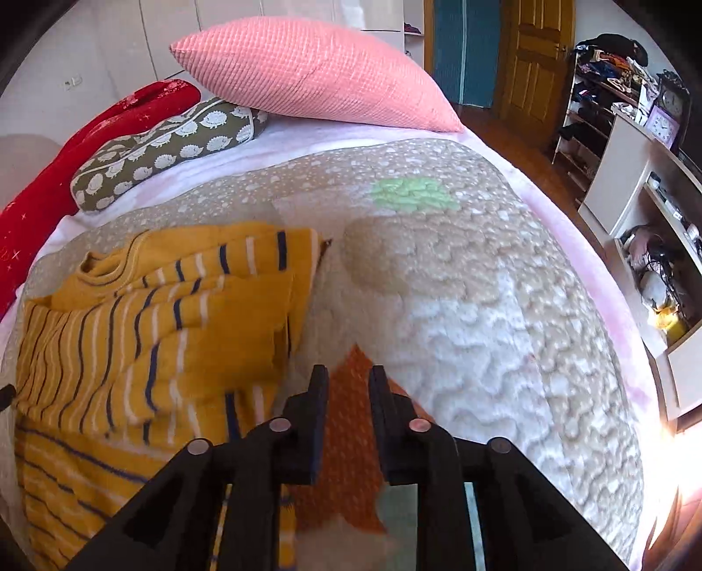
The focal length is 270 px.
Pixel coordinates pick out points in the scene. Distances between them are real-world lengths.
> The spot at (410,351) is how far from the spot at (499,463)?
9.5 centimeters
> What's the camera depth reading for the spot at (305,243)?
17.2 centimeters
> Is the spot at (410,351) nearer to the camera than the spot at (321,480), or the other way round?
the spot at (321,480)
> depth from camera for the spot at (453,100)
201.1 centimeters
